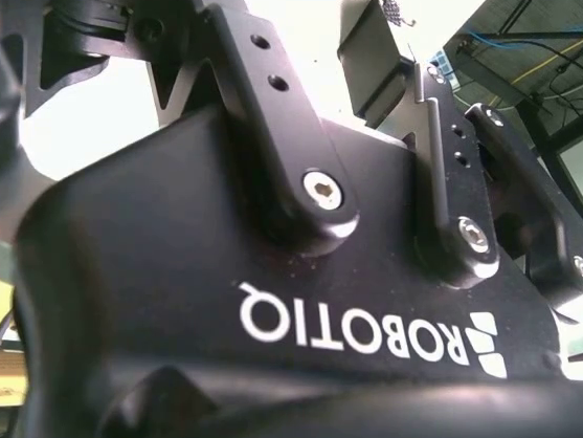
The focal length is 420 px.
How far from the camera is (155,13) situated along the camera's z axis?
0.372ft

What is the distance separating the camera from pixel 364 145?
0.103 m

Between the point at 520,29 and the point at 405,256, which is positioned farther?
the point at 520,29

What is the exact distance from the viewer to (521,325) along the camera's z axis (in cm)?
9.2

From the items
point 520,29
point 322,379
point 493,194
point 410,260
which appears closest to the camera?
point 322,379

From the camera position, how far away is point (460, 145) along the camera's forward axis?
0.112 m

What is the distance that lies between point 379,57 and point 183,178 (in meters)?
0.106

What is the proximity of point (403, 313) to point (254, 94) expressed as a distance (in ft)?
0.168

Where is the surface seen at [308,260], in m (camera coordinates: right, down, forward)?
(0.003, 0.007, 0.075)

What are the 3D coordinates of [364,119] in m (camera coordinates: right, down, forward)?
(0.028, -0.037, 0.155)

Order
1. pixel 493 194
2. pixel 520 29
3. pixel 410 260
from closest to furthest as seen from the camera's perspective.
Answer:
pixel 410 260 → pixel 493 194 → pixel 520 29

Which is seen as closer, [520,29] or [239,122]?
[239,122]

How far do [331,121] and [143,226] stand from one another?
56 mm

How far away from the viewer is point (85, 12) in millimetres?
110

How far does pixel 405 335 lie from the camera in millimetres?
75

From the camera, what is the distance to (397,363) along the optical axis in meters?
0.071

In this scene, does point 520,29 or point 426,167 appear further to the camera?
point 520,29

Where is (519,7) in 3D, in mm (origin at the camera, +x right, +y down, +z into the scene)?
(723, -667, 1281)

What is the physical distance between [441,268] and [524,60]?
168.5 centimetres

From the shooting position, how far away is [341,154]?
97 mm

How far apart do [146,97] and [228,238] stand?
39.3 centimetres

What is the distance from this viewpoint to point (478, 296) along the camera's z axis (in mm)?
91

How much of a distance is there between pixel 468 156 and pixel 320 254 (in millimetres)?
60
